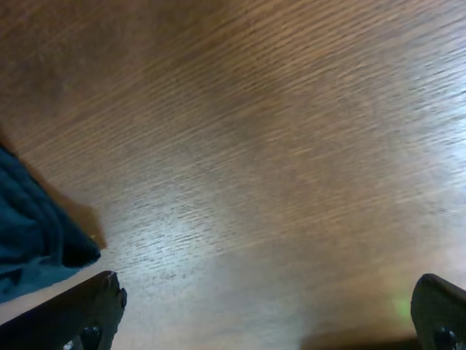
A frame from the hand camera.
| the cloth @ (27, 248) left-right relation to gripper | Left |
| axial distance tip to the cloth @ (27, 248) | 10 centimeters |
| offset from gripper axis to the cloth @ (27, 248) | Left: 16 centimeters, down: 6 centimeters |
